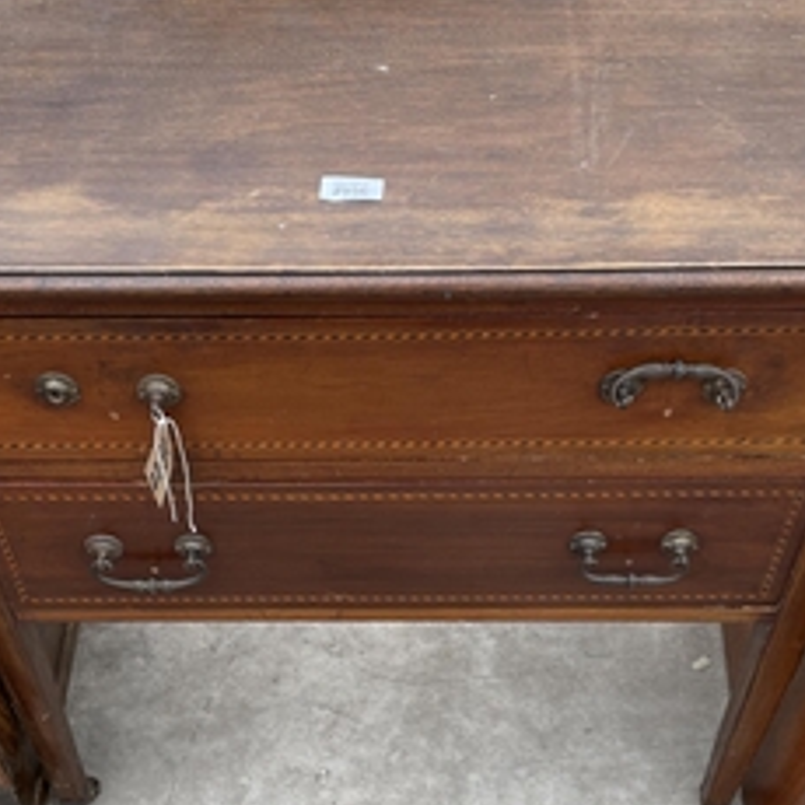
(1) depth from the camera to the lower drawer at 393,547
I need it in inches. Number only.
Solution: 51.2
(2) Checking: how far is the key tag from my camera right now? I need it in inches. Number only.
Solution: 47.1
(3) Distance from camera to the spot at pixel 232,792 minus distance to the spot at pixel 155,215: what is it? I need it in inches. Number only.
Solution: 23.9
